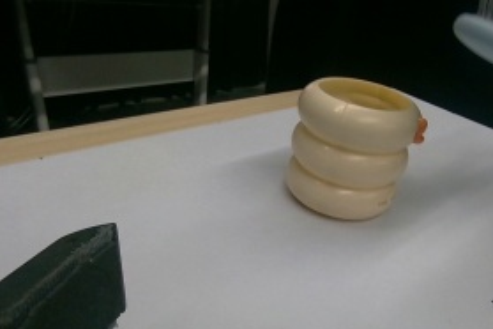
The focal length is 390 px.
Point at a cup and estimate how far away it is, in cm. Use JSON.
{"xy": [356, 149], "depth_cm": 29.5}
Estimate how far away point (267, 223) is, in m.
0.32
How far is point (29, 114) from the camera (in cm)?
151.7
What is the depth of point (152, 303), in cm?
23.2
